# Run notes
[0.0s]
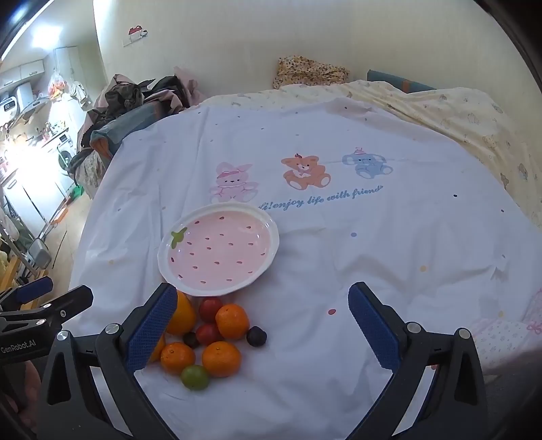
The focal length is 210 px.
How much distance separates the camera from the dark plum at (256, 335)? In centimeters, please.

About 21.2 cm

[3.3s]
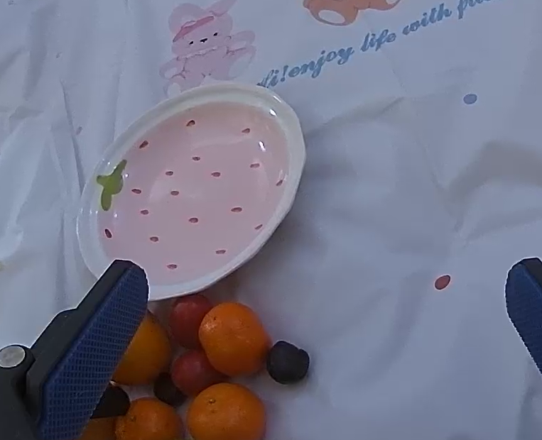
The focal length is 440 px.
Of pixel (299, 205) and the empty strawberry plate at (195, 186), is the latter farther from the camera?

Yes

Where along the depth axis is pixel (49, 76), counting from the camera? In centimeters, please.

About 49.7 cm

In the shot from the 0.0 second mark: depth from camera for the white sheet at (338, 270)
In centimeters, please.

About 27.4 cm

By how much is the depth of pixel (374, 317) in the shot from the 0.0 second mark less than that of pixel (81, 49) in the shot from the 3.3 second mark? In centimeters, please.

42.5 cm

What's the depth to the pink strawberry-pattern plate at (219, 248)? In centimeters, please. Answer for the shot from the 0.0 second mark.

About 34.1 cm

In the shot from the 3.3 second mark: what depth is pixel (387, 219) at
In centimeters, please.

About 26.3 cm

